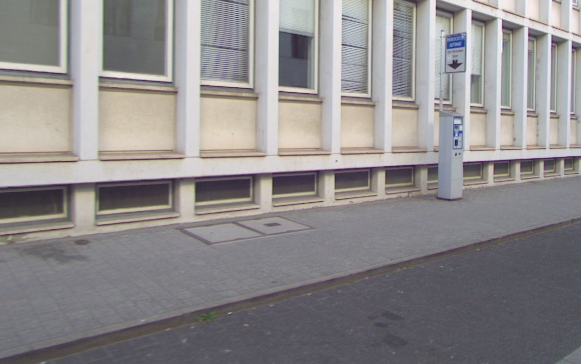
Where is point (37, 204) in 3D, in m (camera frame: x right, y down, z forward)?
(-2.91, 0.24, 5.87)

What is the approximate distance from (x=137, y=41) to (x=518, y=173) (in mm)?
9843

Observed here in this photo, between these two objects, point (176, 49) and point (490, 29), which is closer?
point (176, 49)

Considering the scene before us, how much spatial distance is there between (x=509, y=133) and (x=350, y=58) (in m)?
5.62

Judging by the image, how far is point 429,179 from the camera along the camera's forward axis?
33.5 feet

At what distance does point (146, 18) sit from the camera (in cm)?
646

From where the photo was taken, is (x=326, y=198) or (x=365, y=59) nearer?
(x=326, y=198)

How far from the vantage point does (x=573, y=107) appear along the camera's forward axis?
1353cm

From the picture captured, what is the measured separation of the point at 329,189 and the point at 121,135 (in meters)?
3.52

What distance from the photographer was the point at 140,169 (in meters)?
6.25

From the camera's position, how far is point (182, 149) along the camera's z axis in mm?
6662

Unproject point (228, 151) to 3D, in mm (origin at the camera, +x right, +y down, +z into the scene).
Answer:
(-885, -430, 7079)

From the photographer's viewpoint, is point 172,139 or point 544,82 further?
point 544,82

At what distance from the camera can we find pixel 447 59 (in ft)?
30.4

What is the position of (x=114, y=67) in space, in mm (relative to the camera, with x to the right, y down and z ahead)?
(-2237, -1408, 6259)

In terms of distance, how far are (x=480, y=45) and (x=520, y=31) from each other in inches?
62.3

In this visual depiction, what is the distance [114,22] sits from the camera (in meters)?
6.23

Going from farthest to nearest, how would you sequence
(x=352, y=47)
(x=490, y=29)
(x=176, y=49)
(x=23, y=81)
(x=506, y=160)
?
(x=506, y=160) → (x=490, y=29) → (x=352, y=47) → (x=176, y=49) → (x=23, y=81)

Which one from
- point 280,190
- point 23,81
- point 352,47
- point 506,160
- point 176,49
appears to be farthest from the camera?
point 506,160

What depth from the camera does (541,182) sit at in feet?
39.8

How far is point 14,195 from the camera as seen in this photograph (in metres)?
5.71

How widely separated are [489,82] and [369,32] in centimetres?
409

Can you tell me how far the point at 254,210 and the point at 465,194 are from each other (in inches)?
189
